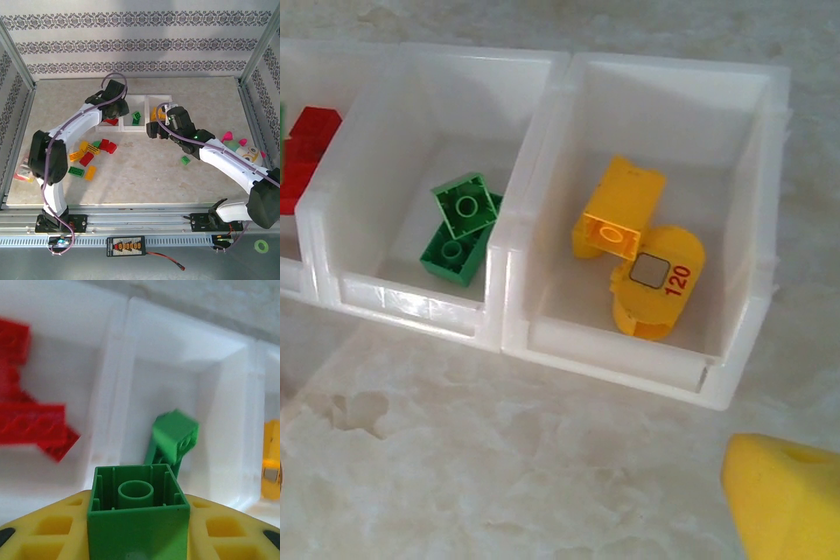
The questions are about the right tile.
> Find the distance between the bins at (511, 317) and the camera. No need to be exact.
Roughly 245 mm.
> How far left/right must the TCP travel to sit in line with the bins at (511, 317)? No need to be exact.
Right by 6 mm.
